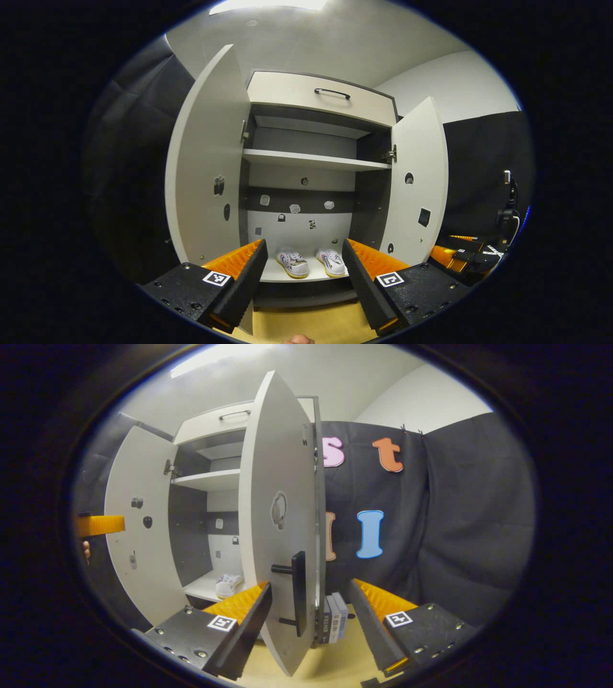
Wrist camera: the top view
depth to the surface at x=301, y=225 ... 654 mm.
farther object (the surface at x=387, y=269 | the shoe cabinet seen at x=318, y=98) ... The shoe cabinet seen at x=318, y=98.
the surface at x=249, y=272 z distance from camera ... 81 mm.
